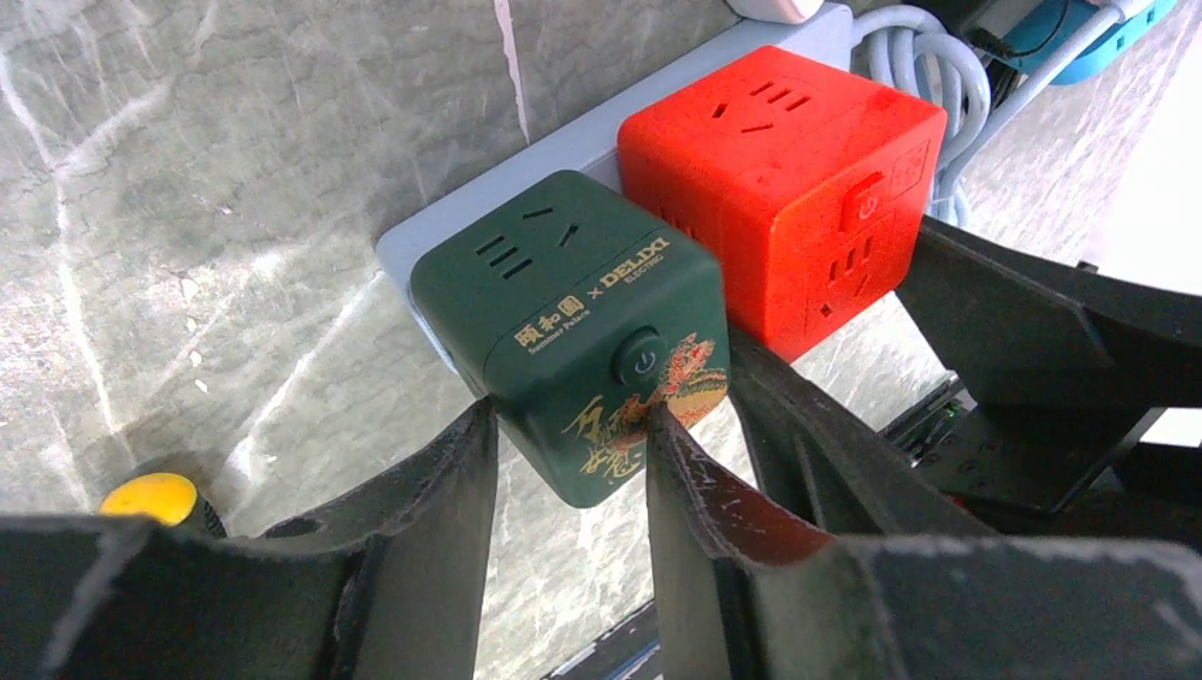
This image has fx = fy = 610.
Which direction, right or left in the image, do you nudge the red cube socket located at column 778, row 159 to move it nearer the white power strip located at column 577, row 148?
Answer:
left
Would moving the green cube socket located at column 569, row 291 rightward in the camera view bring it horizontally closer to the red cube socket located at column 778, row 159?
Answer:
yes
